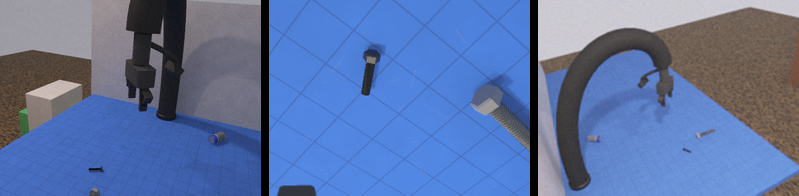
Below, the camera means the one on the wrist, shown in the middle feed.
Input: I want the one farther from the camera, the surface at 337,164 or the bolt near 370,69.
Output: surface at 337,164
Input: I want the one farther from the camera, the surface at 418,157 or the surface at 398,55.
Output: surface at 418,157
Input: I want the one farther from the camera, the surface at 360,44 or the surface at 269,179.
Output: surface at 269,179
